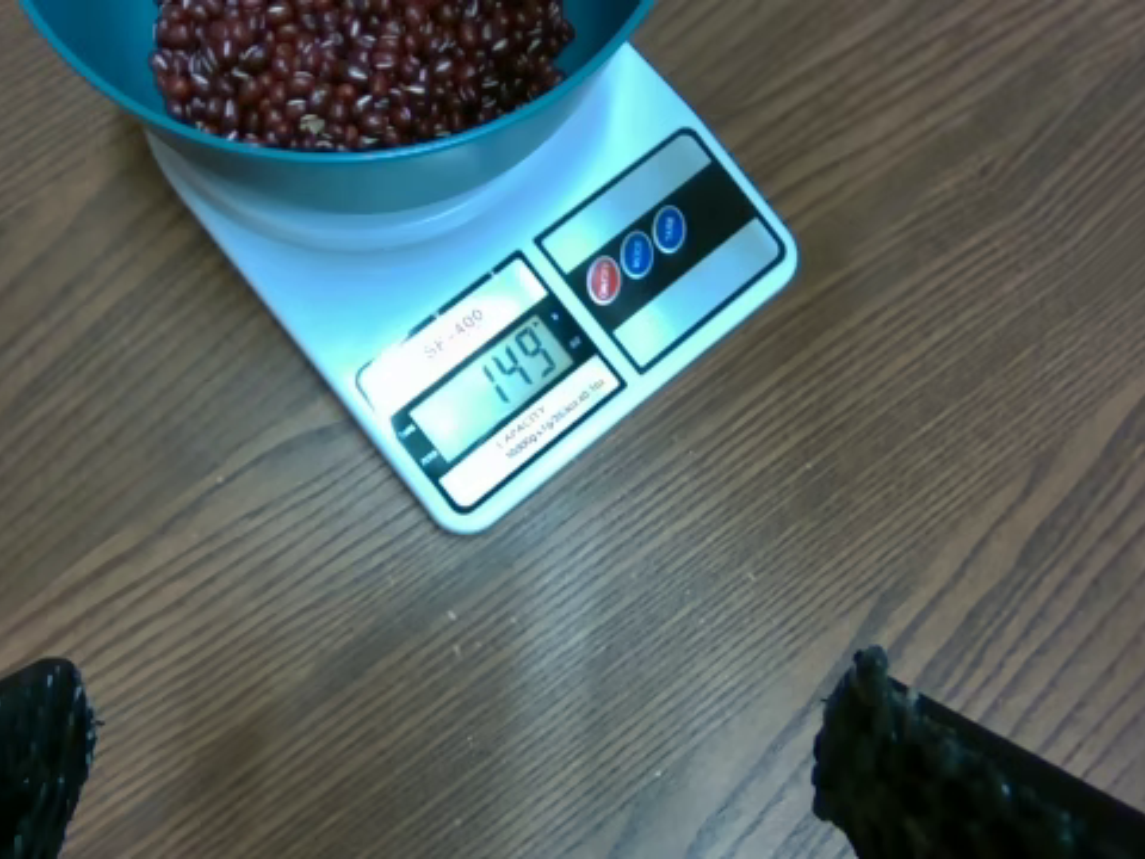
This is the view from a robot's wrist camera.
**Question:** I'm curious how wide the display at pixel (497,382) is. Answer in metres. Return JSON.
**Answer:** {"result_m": 0.022}

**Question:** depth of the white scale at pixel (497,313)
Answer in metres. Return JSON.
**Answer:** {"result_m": 0.247}

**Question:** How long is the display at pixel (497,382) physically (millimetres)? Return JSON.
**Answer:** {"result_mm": 51}

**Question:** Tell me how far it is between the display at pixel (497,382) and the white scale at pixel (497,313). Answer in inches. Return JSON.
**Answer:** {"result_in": 0.9}

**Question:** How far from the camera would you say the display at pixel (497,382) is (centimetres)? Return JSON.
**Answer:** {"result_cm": 24.4}

